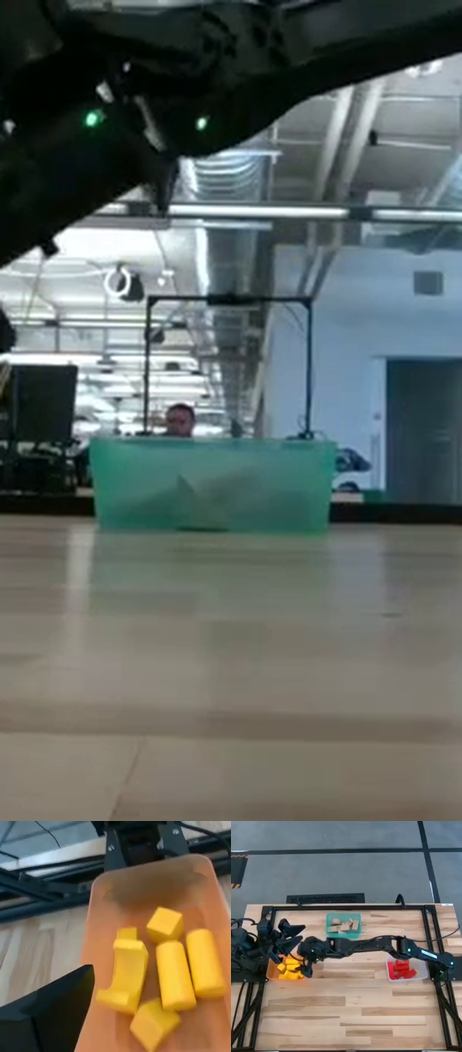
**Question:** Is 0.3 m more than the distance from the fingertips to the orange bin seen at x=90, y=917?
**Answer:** yep

